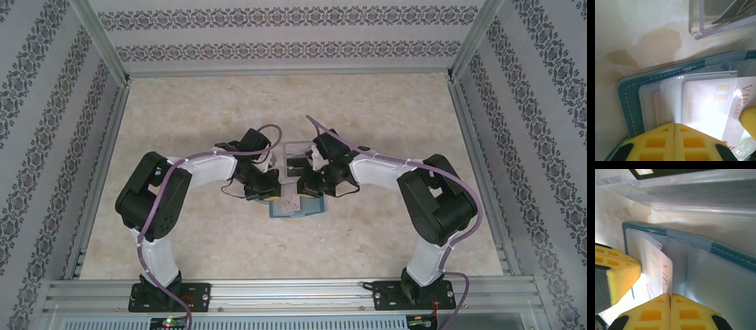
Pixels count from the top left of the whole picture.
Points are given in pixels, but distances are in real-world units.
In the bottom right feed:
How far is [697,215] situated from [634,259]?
80 millimetres

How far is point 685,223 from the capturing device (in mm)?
96

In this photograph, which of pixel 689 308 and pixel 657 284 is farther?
pixel 657 284

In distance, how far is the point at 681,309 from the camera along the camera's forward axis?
0.070 metres

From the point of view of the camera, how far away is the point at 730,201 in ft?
0.234

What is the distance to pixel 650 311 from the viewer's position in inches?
2.74

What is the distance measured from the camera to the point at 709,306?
10.2cm

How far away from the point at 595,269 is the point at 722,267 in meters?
0.088

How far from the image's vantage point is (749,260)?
0.256 ft

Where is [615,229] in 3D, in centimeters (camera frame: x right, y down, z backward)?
(-7.3, -2.4, -15.6)

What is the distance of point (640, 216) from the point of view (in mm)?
121

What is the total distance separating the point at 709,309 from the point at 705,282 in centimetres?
3.1

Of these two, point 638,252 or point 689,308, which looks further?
point 638,252

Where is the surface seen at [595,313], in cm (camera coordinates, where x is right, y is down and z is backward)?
(-6.5, 5.2, -10.3)

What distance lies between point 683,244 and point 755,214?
0.049m

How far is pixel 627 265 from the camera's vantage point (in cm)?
11.7
